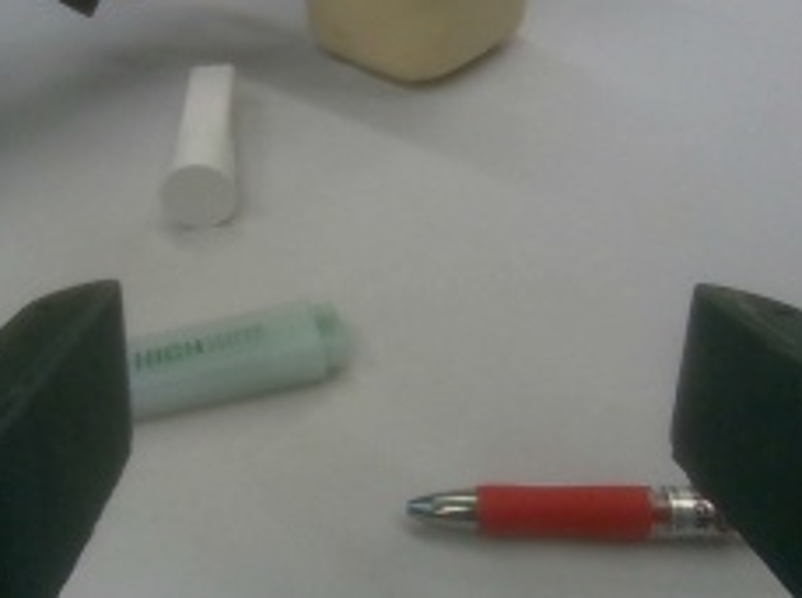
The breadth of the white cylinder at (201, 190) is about 2.0cm.
